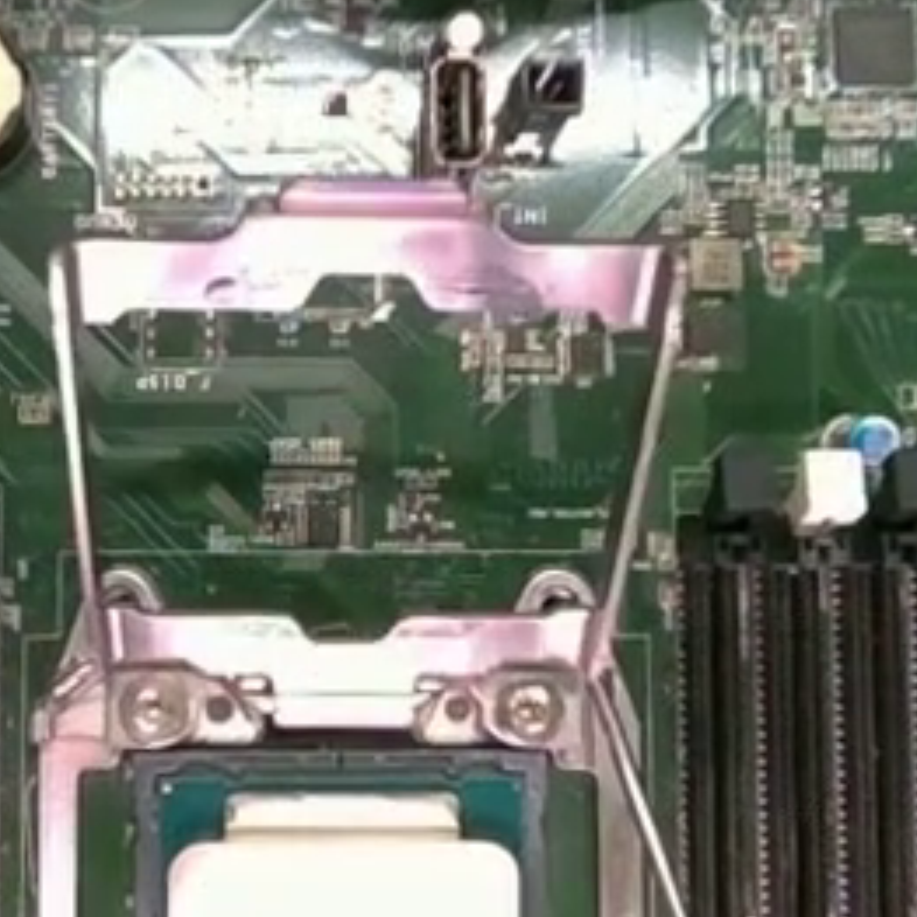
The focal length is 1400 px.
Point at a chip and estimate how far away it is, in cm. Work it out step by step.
Pixel: (873, 33)
Edge pixels: (876, 1), (876, 89)
Size in pixels = 89 - 1 = 88 px
True size ≈ 1.2 cm
Depth = focal length × true size / size in pixels = 1400 × 1.2 / 88 = 19.1 cm
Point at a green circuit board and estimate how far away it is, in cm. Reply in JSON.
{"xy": [810, 117], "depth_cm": 18.4}
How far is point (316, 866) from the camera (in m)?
0.17
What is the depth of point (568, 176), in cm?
18.3
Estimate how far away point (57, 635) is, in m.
0.18
